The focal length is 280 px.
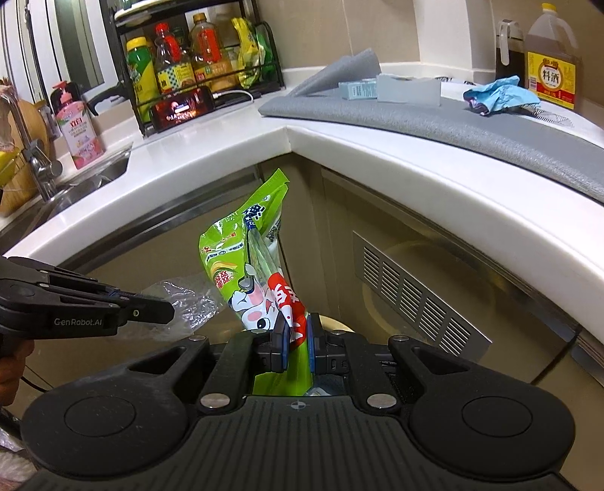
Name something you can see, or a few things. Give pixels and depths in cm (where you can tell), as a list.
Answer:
- grey mat (416, 114): 26.4 cm
- crumpled blue wrapper (501, 93): 29.0 cm
- large bottle (553, 63)
- green snack bag (233, 257): 18.3 cm
- white L-shaped counter (340, 151): 28.1 cm
- phone (181, 108): 59.5 cm

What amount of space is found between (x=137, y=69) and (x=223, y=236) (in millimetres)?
635

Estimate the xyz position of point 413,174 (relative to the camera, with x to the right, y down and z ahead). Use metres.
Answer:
(0.088, -0.062, 0.206)

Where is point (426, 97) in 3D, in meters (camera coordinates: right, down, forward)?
(0.182, -0.227, 0.343)

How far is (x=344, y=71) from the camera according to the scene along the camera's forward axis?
0.458 m

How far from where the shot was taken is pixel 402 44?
19.56 inches

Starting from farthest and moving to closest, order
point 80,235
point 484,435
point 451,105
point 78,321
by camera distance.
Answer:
point 451,105
point 80,235
point 78,321
point 484,435

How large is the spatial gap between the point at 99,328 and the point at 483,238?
0.250 m

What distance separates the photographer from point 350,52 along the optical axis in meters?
0.466

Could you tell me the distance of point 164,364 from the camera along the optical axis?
76mm

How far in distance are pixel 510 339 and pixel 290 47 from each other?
77.5cm

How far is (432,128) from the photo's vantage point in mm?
240

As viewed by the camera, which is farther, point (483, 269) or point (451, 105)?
point (451, 105)

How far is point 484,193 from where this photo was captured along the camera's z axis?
16.2 cm

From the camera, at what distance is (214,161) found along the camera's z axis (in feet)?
1.099

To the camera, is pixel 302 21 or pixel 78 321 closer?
pixel 78 321

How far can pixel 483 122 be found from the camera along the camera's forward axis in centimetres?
26.7

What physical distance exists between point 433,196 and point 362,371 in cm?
16.8
